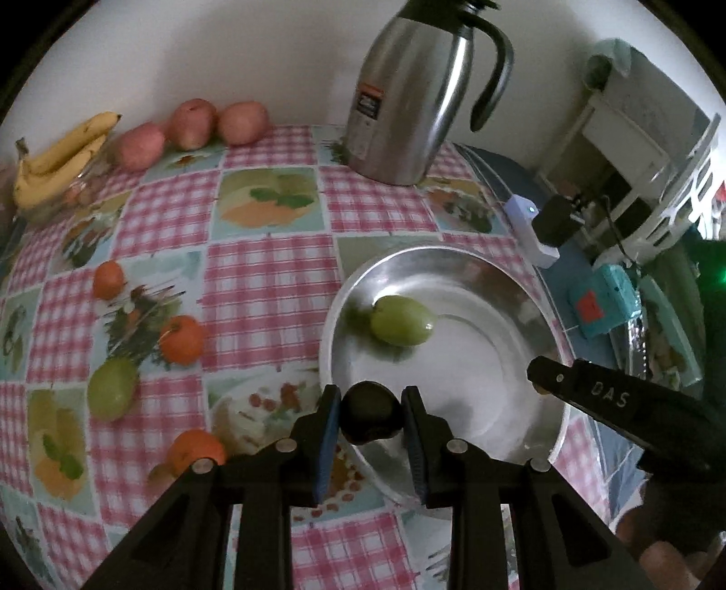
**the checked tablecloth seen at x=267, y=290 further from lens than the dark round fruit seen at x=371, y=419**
Yes

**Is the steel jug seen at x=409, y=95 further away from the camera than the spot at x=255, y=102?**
No

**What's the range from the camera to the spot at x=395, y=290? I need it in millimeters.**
241 mm from the camera.

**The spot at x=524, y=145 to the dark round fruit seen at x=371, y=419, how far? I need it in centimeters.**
That's roughly 63.8 cm.

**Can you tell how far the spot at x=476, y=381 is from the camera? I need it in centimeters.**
That's 23.0 cm.

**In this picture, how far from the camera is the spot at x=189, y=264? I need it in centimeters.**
Depth: 21.2 cm.

